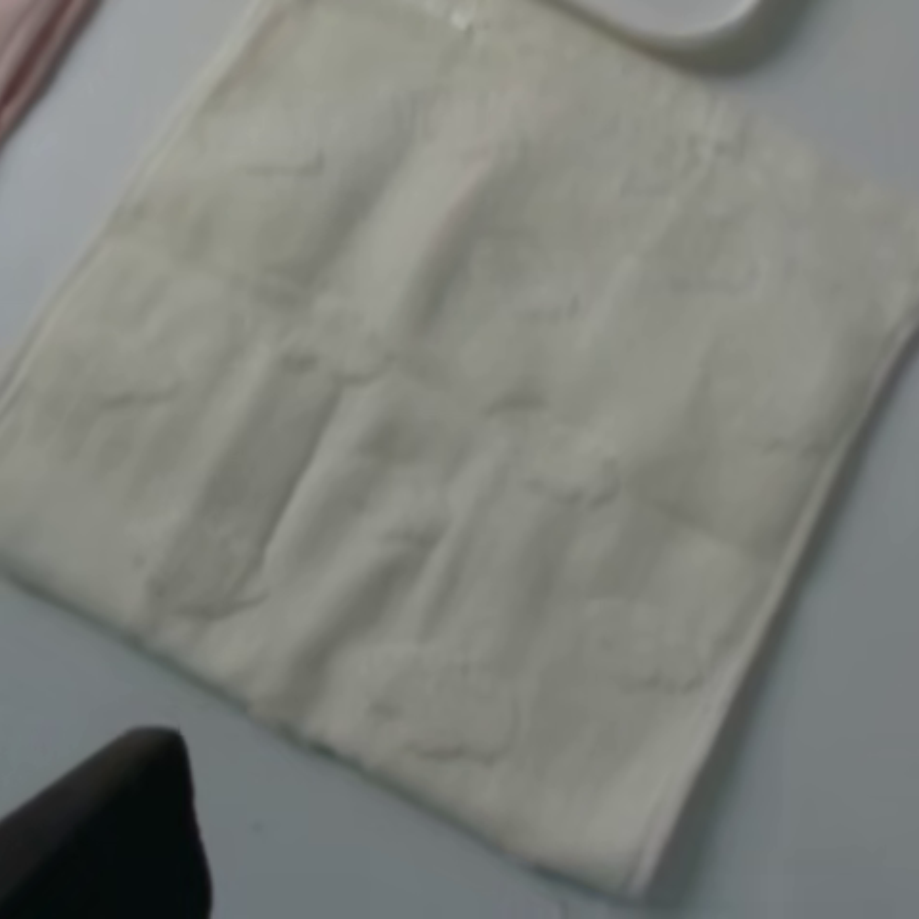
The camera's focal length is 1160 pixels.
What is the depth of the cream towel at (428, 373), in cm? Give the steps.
Physical size: about 25.4 cm
Edge pixels: (117, 208), (797, 570)
Apparent size = sqrt((797 - 117)^2 + (570 - 208)^2) = 770 px
Distance from the camera = focal length * physical size / apparent size = 1160 * 25.4 / 770 = 38.3 cm
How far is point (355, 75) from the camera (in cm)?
40.3
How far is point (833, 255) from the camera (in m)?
0.40
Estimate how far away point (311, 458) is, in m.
0.38
